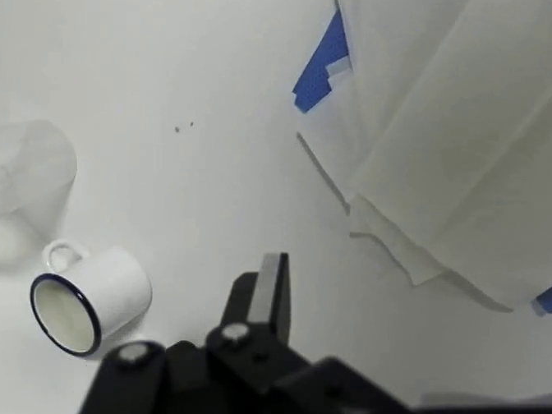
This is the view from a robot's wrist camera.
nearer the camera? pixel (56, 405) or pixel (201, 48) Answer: Between pixel (56, 405) and pixel (201, 48), the lens is nearest to pixel (201, 48).
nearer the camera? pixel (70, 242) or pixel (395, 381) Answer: Between pixel (70, 242) and pixel (395, 381), the lens is nearest to pixel (395, 381).
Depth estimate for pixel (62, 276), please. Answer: Pixel (62, 276) sits 55.5 cm from the camera.
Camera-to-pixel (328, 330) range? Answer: Pixel (328, 330) is at a depth of 50.6 cm.
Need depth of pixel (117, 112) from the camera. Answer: Along the camera's viewing axis, pixel (117, 112) is 54.4 cm out.
